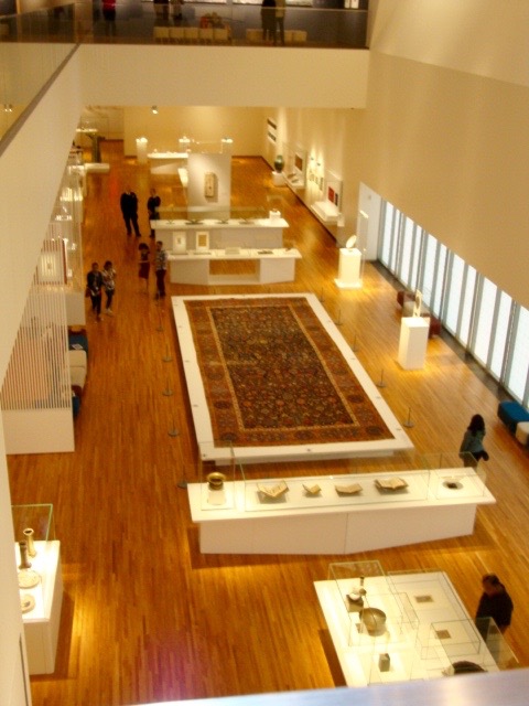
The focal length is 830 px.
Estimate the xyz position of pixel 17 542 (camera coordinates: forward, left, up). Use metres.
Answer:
(8.99, 2.69, -2.06)

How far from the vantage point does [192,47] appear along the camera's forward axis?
1989 centimetres

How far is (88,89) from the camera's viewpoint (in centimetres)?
1973

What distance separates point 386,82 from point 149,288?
24.3 ft

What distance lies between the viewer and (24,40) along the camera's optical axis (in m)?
9.55

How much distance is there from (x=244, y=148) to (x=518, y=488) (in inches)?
1175

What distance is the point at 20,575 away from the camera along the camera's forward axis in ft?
28.3

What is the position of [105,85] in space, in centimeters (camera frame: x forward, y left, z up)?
(1983, 382, 641)

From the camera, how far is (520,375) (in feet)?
47.7

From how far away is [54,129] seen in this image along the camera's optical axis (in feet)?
37.9

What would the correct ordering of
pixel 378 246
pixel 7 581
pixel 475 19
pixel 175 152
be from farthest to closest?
pixel 175 152 → pixel 378 246 → pixel 475 19 → pixel 7 581

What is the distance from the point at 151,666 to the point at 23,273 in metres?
4.25

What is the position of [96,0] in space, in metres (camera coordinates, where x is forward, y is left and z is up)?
(20.09, 4.08, 8.56)

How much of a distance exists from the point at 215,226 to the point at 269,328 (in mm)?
5464

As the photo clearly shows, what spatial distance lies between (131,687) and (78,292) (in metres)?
10.7

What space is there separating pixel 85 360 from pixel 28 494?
4.07m

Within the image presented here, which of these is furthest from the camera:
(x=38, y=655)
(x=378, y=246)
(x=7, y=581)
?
(x=378, y=246)

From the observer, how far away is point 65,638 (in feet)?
29.2

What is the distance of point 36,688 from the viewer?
26.9ft

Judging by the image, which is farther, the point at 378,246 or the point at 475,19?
the point at 378,246

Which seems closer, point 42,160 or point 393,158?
point 42,160

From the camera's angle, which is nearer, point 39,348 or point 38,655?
point 38,655

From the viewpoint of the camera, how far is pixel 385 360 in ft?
54.4
